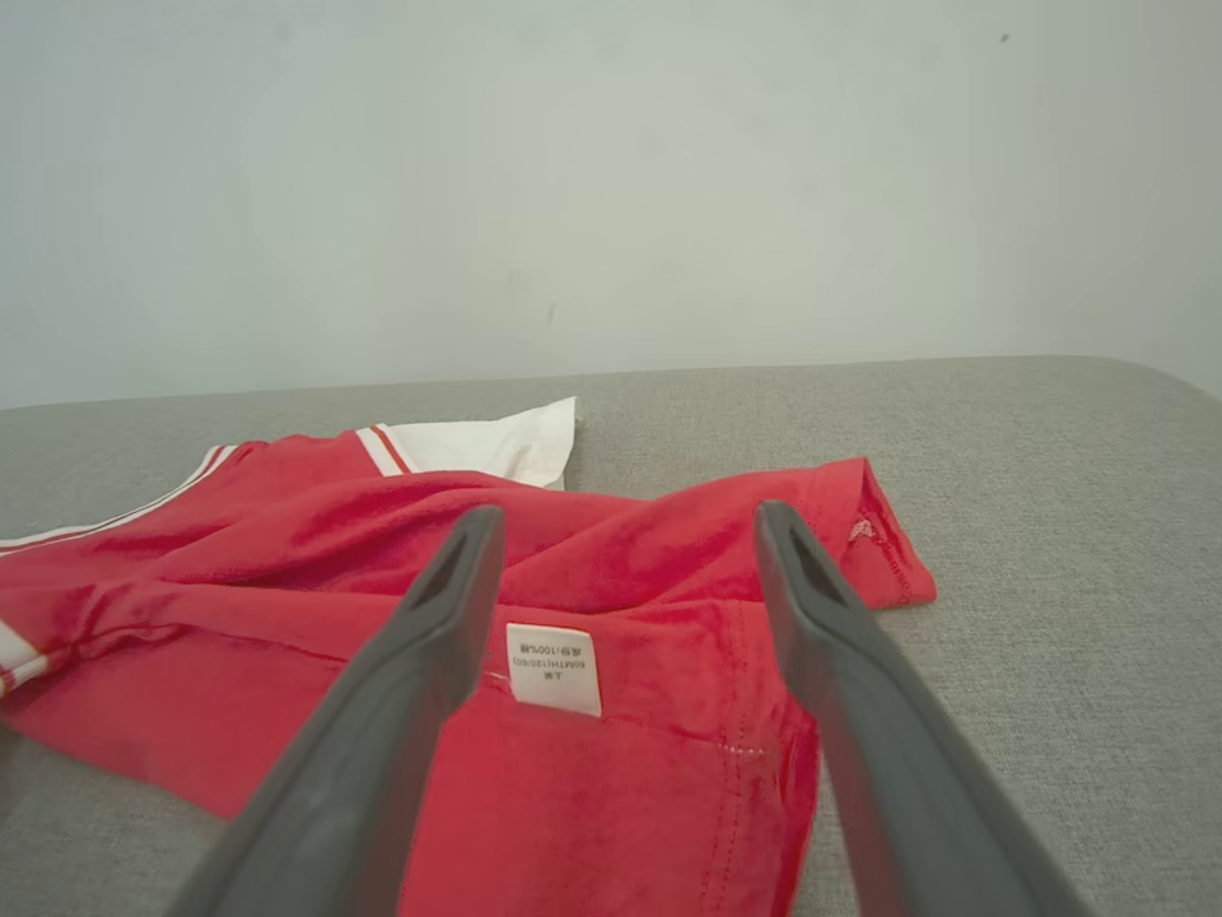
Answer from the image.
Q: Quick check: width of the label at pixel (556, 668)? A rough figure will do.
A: 3 cm
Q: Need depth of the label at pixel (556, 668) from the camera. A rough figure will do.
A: 18 cm
